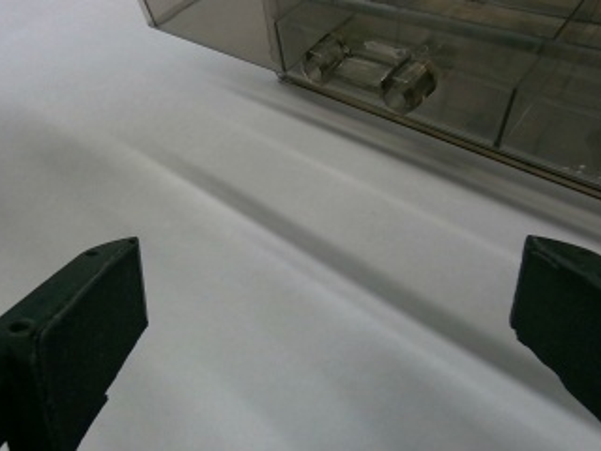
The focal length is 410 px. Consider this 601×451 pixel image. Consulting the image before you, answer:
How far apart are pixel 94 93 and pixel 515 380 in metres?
0.28

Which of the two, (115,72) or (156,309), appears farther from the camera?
(115,72)

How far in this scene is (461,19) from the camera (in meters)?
0.16

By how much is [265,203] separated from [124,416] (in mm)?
102

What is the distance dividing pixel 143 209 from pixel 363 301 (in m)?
0.11

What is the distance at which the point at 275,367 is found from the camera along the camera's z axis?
0.14 metres

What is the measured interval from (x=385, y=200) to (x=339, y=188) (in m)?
0.02

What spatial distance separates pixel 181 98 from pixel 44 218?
10.8cm

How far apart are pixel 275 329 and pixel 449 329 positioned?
6.2 cm

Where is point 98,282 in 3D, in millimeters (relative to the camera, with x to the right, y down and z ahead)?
(-33, 9, 66)

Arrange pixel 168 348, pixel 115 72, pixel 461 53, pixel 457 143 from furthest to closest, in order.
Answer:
pixel 115 72 > pixel 457 143 > pixel 461 53 > pixel 168 348

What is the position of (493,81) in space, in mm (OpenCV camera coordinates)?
(80, -60, 170)

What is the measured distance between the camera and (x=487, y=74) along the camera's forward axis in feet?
0.56

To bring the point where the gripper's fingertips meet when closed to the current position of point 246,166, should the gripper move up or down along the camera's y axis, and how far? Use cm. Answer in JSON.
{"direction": "up", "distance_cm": 3.7}

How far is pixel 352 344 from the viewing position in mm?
144

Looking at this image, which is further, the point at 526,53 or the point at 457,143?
the point at 457,143

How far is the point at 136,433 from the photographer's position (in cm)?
13.2

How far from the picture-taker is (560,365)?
7.2 cm

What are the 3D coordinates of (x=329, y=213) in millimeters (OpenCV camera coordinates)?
(13, -5, 183)

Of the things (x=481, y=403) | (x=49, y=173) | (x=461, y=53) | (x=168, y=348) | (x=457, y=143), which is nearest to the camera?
(x=481, y=403)

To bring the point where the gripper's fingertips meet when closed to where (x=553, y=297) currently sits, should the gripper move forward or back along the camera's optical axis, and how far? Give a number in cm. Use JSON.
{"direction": "back", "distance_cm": 4.0}

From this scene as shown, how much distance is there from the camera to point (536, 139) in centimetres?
17.5

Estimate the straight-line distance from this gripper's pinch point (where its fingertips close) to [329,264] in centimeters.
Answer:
5.5

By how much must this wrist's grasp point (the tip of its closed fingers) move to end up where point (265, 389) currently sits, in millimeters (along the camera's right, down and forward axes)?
(-18, 49, 25)

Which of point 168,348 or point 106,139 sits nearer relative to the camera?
point 168,348

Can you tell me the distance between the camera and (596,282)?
64 millimetres

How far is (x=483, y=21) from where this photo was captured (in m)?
0.16
